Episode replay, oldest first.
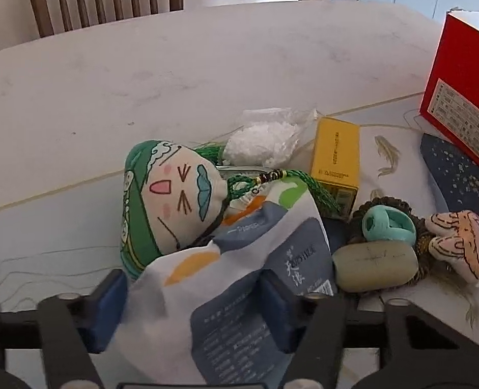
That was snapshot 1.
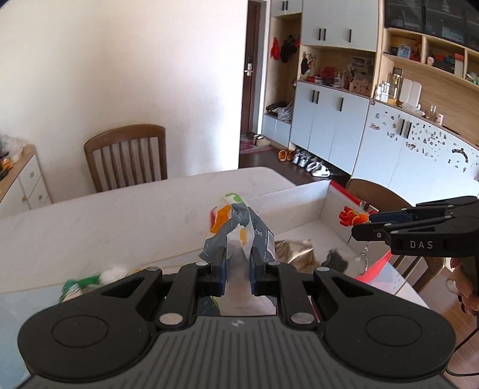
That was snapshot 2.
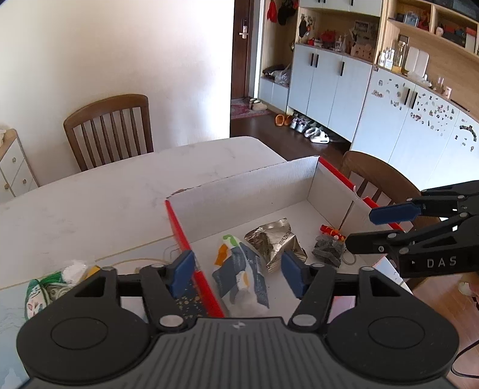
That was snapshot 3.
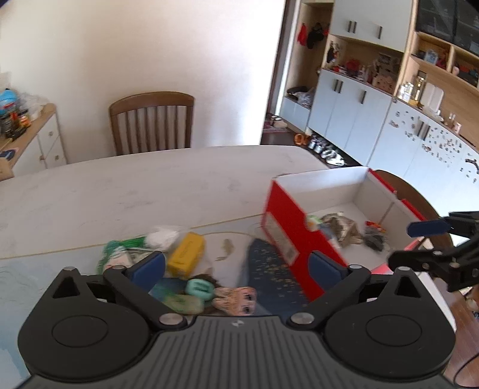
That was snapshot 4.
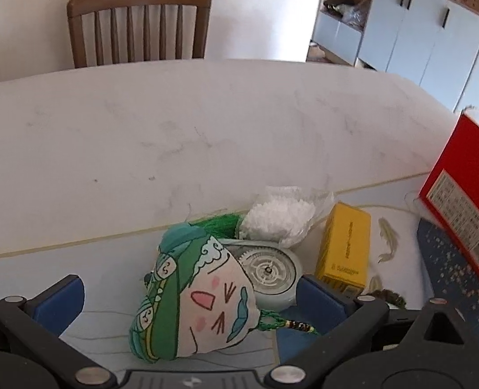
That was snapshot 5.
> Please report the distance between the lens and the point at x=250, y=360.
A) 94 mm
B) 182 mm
B) 182 mm
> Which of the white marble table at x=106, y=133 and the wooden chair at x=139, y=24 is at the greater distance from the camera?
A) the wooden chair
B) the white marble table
A) the wooden chair
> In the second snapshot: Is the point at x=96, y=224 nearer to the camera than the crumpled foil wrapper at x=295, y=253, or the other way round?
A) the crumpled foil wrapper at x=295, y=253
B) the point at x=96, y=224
A) the crumpled foil wrapper at x=295, y=253
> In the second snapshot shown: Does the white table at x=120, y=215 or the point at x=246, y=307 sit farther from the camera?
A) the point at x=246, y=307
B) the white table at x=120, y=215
B) the white table at x=120, y=215
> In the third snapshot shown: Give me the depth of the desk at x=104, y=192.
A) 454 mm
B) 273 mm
A) 454 mm
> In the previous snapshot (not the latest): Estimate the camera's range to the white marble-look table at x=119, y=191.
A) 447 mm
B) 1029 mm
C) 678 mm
A) 447 mm
